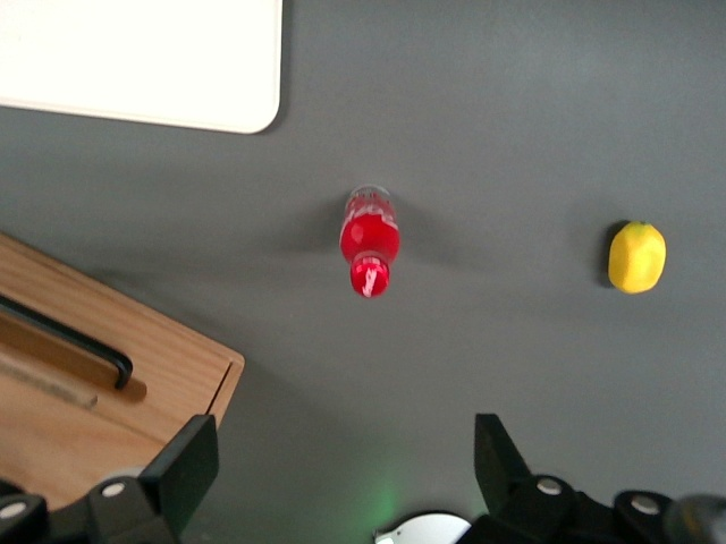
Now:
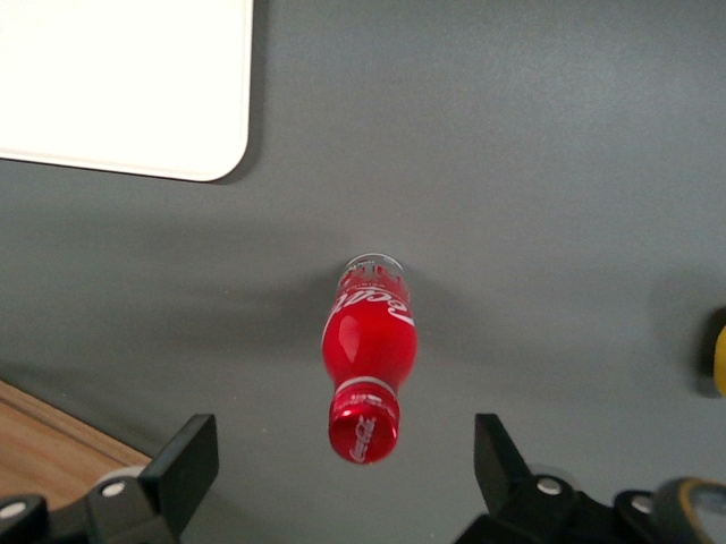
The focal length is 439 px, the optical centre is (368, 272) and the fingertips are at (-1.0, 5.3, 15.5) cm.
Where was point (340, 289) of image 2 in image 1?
[348, 208]
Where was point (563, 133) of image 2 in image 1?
[504, 96]
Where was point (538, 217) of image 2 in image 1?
[487, 157]
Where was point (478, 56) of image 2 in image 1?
[443, 40]
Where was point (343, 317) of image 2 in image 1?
[353, 224]
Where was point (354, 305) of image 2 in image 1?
[359, 217]
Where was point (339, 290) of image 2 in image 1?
[348, 209]
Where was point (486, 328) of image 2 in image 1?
[450, 238]
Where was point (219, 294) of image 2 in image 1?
[258, 216]
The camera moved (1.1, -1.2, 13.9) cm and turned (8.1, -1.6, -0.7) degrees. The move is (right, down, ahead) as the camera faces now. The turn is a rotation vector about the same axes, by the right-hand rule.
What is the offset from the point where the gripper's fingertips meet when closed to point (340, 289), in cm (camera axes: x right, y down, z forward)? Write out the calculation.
In image 1: (348, 208)
Lens distortion: small
With the camera's turn undone = (348, 208) rotated by (-8.1, 1.6, 0.7) degrees = (361, 270)
Parallax in x = 361 - 340 = 21 px
Pixels from centre = 361 - 368 = -7 px
Depth = (focal length × move right - pixels from centre × move ahead) / parallax = (439 × 1.1 - (-7) × 13.9) / 21 = (482.9 - (-97.3)) / 21 = 580.2 / 21 = 27.6 cm
Right of the camera = (x - centre x) × depth / focal length = (340 - 368) × 27.6 / 439 = -1.8 cm
Down from the camera = (y - centre y) × depth / focal length = (289 - 272) × 27.6 / 439 = 1.1 cm
From the fingertips = (right, down, depth) - fingertips = (-1.8, 1.1, 27.6) - (-1.0, 5.3, 15.5) = (-0.8, -4.2, 12.1) cm
Would the fingertips close on that exact spot? no
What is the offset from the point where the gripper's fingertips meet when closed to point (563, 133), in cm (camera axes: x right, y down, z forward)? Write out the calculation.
In image 1: (504, 96)
Lens distortion: small
With the camera's turn undone = (504, 96) rotated by (-8.1, 1.6, 0.7) degrees = (513, 165)
Parallax in x = 513 - 563 = -50 px
Pixels from centre = 513 - 368 = 145 px
Depth = (focal length × move right - pixels from centre × move ahead) / parallax = (439 × 1.1 - 145 × 13.9) / (-50) = (482.9 - 2015.5) / (-50) = -1532.6 / (-50) = 30.7 cm
Right of the camera ≈ 13.8 cm
Down from the camera ≈ -9.9 cm
From the fingertips = (right, down, depth) - fingertips = (13.8, -9.9, 30.7) - (-1.0, 5.3, 15.5) = (14.8, -15.2, 15.2) cm
Would the fingertips close on that exact spot? no
